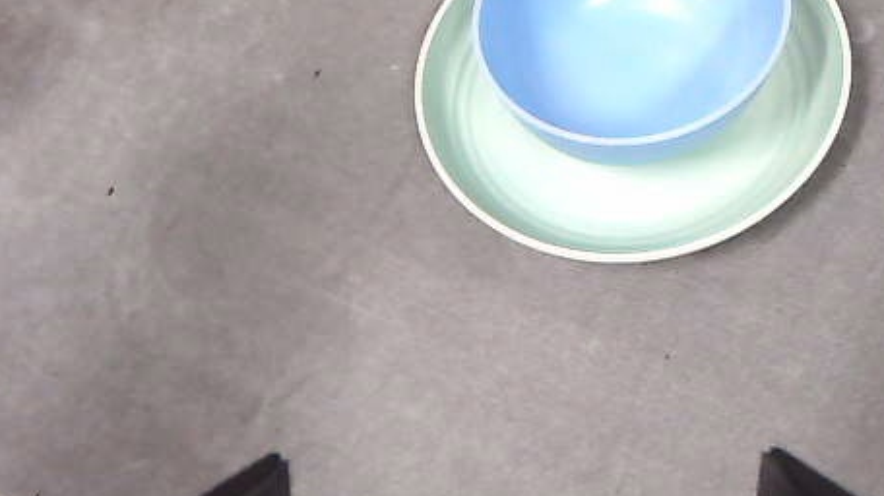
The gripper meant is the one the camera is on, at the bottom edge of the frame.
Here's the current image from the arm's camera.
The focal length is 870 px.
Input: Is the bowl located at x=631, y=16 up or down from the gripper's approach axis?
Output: up
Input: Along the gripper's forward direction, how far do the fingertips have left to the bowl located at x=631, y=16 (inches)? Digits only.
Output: 14.1
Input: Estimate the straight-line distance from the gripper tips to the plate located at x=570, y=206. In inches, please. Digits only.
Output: 11.4
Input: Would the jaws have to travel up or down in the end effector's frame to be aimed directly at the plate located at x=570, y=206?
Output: down
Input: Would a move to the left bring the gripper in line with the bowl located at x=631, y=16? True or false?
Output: False.
